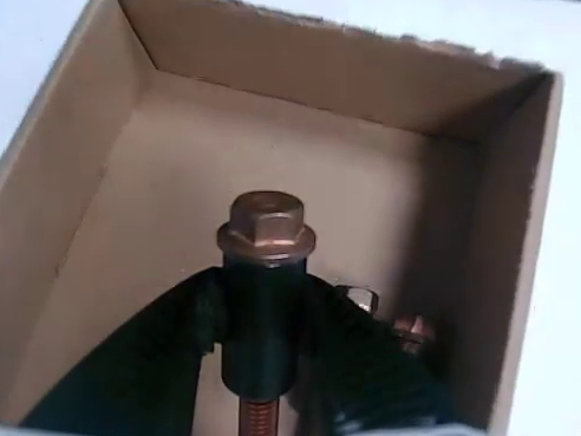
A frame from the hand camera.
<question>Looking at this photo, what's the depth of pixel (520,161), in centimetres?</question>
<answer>16.4</answer>
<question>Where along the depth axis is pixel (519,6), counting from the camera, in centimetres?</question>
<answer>23.1</answer>
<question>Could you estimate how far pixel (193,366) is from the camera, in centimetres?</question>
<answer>10.5</answer>
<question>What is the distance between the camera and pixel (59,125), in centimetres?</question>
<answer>18.2</answer>
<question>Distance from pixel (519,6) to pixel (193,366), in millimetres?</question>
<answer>210</answer>
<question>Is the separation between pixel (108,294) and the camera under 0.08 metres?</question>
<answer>no</answer>
